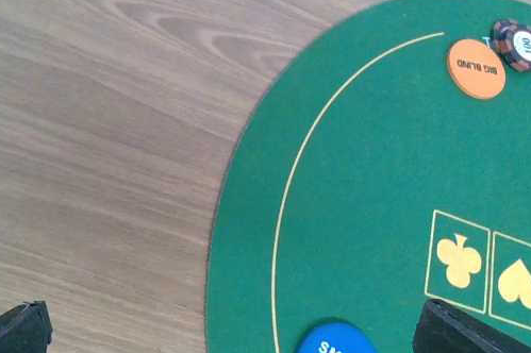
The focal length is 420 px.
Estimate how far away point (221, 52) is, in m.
0.27
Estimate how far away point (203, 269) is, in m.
0.23
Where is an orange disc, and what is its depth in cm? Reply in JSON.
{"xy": [476, 66], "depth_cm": 30.8}
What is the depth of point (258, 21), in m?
0.28
